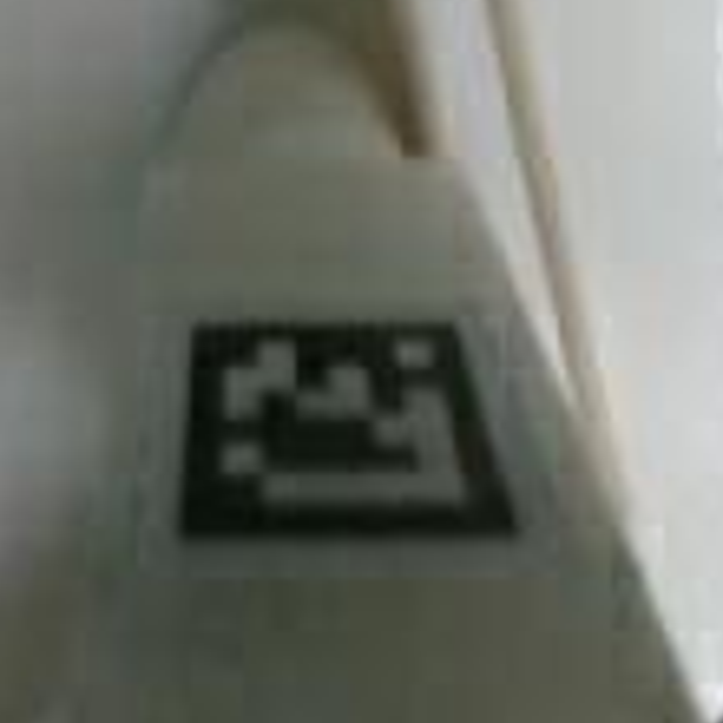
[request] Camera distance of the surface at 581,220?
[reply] 10.9 centimeters
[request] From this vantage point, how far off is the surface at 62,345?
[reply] 12.9 centimeters
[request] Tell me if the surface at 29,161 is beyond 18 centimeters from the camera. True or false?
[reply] false
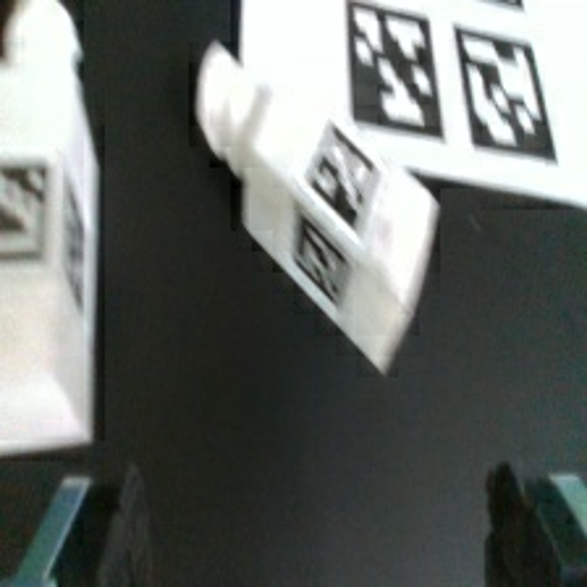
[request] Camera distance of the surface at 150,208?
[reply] 16.6 centimeters
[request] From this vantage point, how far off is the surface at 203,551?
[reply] 13.5 centimeters
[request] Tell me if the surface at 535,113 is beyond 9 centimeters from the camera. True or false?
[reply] true
